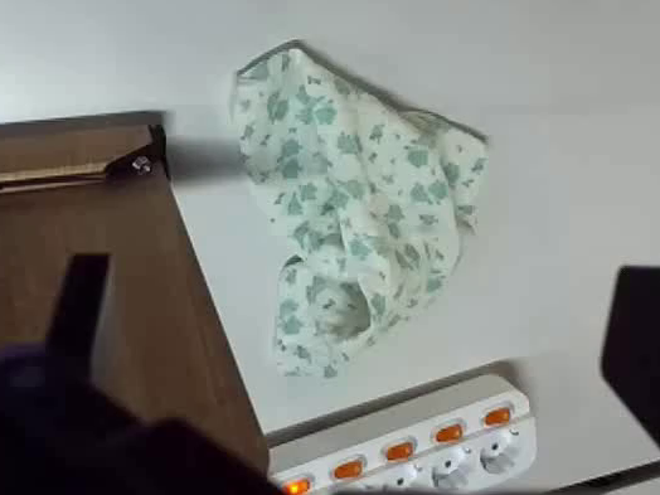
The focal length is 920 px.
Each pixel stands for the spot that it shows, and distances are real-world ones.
dist the point at (557, 199) to the point at (563, 490):
0.271 metres
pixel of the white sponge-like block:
no white sponge-like block in view
cloth (x, y):
(357, 203)
